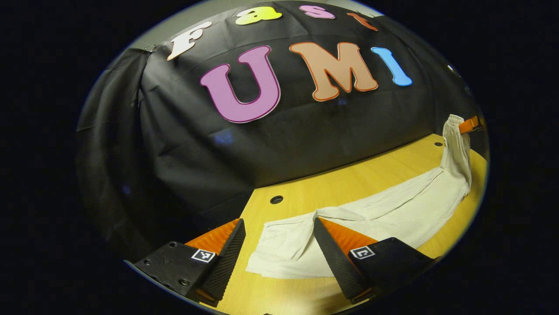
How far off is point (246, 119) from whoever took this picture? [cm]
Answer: 49.6
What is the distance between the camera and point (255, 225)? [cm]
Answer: 40.6
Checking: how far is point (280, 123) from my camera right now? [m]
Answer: 0.506
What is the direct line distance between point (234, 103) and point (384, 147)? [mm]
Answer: 696
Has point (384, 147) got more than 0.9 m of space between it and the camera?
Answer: no
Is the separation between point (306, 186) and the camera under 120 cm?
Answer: yes
